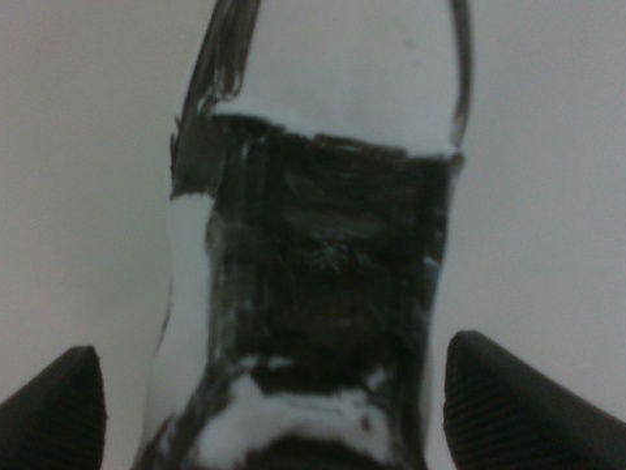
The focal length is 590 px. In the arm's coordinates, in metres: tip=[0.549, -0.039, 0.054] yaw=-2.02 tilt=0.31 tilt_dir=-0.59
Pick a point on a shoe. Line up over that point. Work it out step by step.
Shoe: at (318, 248)
Where the gripper would land: (284, 380)
Error right in the image ≈ 0.004 m
Error up in the image ≈ 0.029 m
Image right, in the arm's axes = (cos(yaw), sin(yaw)) = (cos(-2.02), sin(-2.02)) = (-0.434, -0.901)
Image up, in the arm's axes = (-sin(yaw), cos(yaw)) = (0.901, -0.434)
Move = error right × image right + error up × image up = 0.004 × (-0.434, -0.901) + 0.029 × (0.901, -0.434) = (0.024, -0.016) m
Target = tip + move = (0.549, -0.039) + (0.024, -0.016) = (0.573, -0.055) m
Distance to move = √(0.024² + (-0.016)²) = 0.029 m
Lined up before the move (within 0.02 m)? 0.029 ≥ 0.02, so no
